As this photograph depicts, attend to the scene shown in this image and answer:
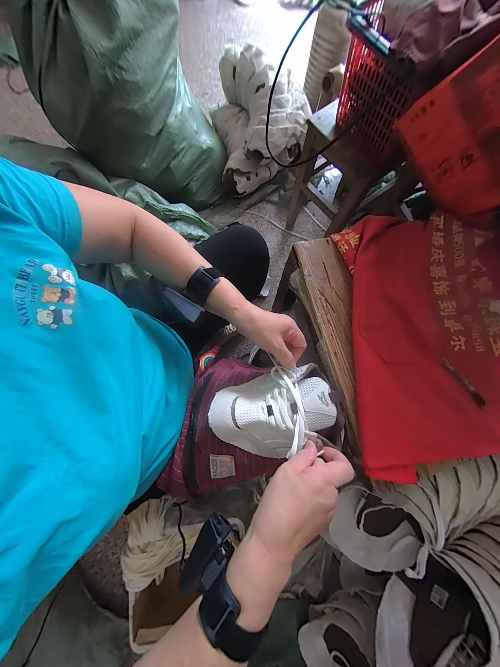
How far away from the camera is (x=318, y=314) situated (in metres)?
0.374

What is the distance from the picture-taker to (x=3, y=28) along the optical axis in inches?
46.75

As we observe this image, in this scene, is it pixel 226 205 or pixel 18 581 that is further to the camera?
pixel 226 205

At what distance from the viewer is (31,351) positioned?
0.175 metres

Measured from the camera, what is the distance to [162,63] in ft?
1.917

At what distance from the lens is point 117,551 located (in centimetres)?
69.7

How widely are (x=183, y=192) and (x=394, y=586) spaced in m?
1.259

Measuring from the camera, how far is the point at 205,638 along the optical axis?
0.190 meters

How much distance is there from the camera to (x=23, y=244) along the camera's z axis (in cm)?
18.4

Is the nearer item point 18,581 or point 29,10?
point 18,581

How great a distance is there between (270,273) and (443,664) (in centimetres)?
96.7

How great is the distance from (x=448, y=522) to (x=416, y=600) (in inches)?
6.24

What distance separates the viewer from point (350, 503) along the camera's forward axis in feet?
1.507

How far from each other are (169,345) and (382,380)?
35.5 centimetres

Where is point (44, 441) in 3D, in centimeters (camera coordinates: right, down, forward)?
(-16.3, 8.5, 16.9)

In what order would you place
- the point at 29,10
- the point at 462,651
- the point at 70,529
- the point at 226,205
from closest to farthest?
the point at 70,529 < the point at 462,651 < the point at 29,10 < the point at 226,205

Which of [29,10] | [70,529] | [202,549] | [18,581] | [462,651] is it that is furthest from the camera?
[29,10]

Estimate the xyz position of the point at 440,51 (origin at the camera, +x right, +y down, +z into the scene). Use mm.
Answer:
(268, -396, 301)

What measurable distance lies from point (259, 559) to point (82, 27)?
40.10 inches

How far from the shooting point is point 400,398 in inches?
12.92

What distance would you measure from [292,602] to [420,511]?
525 millimetres

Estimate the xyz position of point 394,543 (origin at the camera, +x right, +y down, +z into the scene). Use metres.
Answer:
(0.281, 0.409, 0.416)

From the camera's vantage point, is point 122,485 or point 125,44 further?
point 125,44
